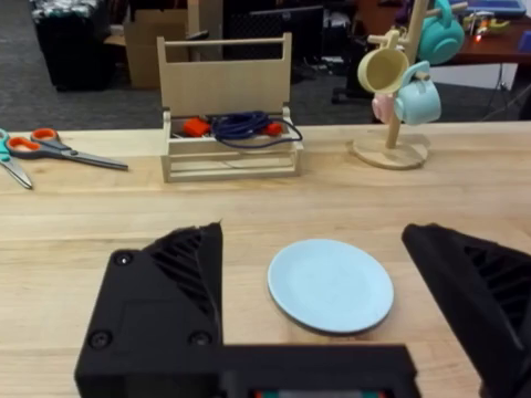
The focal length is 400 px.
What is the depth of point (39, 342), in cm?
34.1
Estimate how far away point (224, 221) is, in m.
0.467
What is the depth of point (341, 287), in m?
0.377
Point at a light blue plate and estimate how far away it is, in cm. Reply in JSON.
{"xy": [331, 286], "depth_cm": 37.8}
